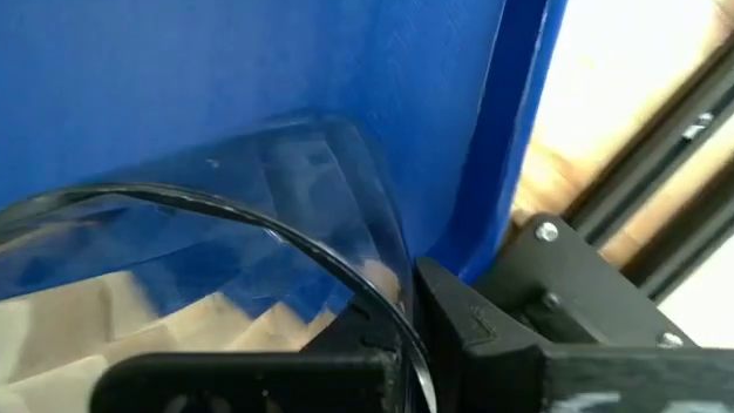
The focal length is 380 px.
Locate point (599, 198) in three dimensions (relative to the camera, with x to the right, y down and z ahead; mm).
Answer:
(126, -4, 201)

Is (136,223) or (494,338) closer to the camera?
(494,338)

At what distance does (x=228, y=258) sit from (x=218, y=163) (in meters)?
0.05

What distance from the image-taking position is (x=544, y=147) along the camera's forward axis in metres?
0.20

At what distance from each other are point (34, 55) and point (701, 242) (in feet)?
1.17

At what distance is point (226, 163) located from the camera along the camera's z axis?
0.20m

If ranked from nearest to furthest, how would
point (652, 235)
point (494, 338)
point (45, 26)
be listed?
point (494, 338), point (45, 26), point (652, 235)

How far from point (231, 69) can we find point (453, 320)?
0.17 meters

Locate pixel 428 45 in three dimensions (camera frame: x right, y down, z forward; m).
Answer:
(0.031, -0.081, 0.189)

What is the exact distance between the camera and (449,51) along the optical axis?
0.621ft

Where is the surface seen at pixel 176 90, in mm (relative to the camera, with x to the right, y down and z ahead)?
(-95, -58, 190)

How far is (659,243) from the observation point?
0.20m

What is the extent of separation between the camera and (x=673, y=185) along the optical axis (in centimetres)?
20.0

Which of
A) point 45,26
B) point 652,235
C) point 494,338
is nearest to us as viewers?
point 494,338

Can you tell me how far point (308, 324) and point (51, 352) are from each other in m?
0.13

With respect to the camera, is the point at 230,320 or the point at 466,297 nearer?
the point at 466,297

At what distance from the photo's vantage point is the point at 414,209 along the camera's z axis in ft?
0.68

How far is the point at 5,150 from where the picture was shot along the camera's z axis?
0.20 m

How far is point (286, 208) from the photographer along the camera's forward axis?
0.19 m

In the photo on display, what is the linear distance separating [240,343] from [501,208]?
5.90 inches

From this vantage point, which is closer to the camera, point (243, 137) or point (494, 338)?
point (494, 338)

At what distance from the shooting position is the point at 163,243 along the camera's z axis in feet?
0.65

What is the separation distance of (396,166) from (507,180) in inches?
2.22
